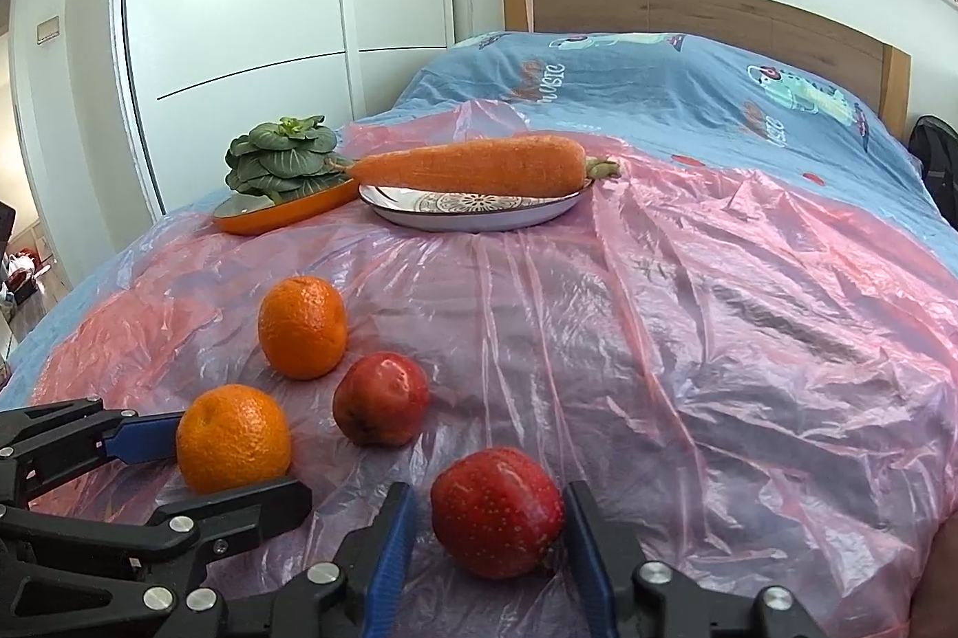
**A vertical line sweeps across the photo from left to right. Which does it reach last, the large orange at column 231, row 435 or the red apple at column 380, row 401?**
the red apple

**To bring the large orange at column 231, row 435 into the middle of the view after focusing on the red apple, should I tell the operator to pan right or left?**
left

